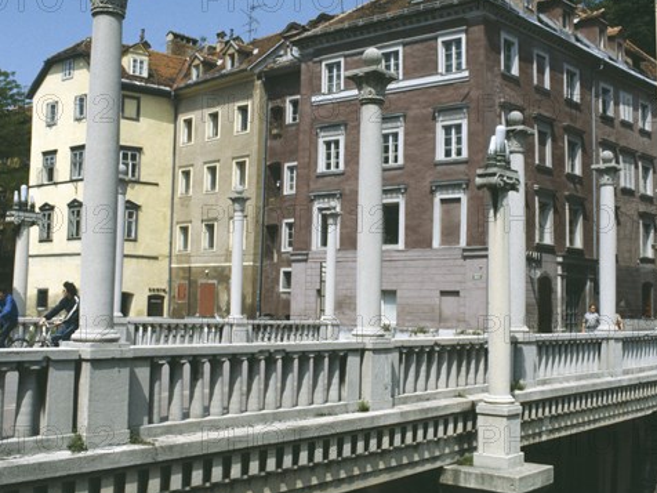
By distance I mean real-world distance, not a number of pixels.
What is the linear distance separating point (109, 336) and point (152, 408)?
831 millimetres

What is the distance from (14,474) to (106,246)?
229 cm

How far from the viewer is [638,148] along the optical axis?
45143mm

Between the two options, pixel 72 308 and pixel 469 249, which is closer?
pixel 72 308

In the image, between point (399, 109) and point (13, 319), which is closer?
point (13, 319)

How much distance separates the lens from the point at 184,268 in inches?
1900

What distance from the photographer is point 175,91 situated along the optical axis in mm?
49096

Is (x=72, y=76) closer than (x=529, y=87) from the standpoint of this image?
No

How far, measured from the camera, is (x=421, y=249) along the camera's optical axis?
34.9m

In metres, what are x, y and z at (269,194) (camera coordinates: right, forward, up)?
(-3.31, 44.61, 2.96)

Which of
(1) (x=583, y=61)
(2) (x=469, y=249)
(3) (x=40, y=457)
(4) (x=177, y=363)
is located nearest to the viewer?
(3) (x=40, y=457)

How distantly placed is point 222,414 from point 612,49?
4229cm

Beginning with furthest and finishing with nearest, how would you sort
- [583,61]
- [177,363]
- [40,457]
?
[583,61] > [177,363] > [40,457]

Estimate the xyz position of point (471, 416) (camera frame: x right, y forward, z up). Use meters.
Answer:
(2.03, 11.18, -2.41)

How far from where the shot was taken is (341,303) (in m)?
37.2

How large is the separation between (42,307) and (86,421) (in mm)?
43167

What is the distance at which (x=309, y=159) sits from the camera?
39680 mm

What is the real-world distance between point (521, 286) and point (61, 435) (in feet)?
26.5

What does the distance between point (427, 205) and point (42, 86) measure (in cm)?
2817

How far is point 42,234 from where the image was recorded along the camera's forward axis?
4819 centimetres

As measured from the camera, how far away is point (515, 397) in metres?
11.8

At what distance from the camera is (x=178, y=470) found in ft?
23.7

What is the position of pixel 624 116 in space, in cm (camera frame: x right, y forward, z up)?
(1657, 4403, 726)
